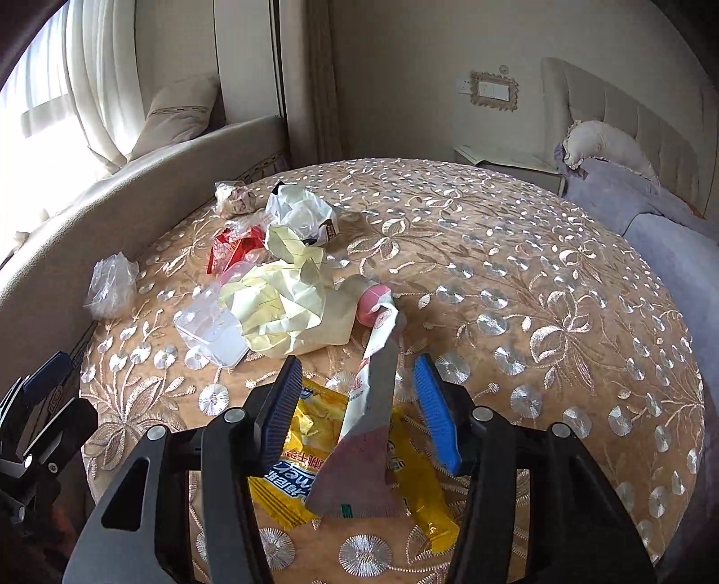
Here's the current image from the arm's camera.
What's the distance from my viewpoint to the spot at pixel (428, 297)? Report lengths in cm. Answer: 21.7cm
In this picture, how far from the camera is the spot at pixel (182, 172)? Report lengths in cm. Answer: 40.1cm
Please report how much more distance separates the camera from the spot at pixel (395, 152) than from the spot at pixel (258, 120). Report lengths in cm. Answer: 57.0cm
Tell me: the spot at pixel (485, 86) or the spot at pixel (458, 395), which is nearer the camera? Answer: the spot at pixel (458, 395)
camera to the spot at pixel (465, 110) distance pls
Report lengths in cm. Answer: 108.2cm
